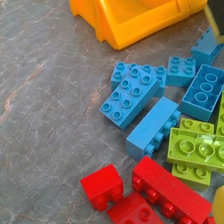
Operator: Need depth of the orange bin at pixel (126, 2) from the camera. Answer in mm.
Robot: 406 millimetres
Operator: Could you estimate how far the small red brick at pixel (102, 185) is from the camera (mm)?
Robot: 192 millimetres
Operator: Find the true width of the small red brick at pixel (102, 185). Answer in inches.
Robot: 1.2 inches
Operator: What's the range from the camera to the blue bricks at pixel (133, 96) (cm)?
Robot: 24.4 centimetres
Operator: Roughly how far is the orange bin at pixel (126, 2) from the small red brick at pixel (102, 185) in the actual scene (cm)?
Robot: 33.5 centimetres
